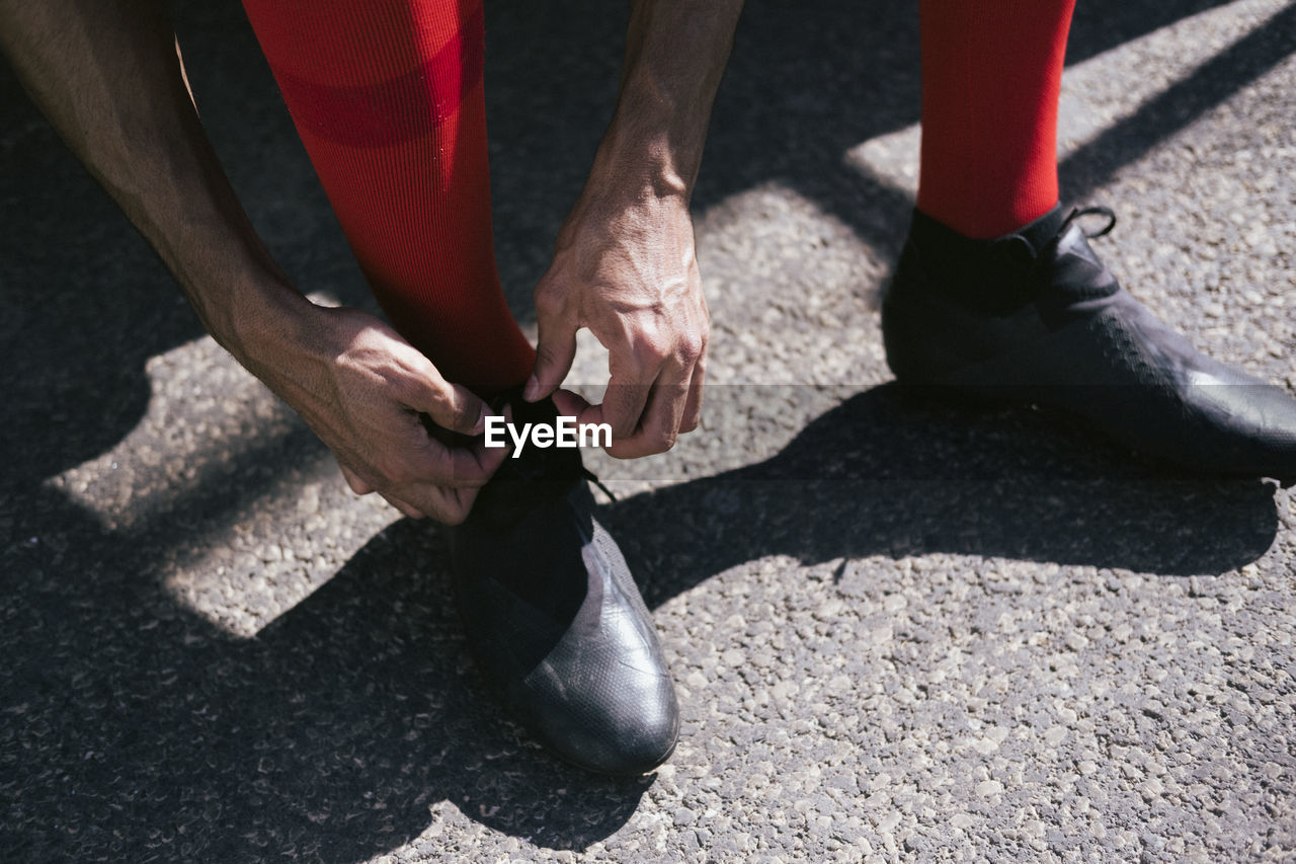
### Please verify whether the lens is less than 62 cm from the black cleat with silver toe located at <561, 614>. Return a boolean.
False

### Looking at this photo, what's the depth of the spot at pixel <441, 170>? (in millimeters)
Roughly 737 mm.

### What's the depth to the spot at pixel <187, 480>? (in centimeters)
Roughly 93.8 cm.

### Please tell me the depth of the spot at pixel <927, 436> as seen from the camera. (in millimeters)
Roughly 942 mm.

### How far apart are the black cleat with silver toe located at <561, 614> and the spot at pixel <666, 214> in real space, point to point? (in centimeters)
Roughly 23.1 cm.

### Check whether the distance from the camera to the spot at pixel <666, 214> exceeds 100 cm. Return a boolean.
False

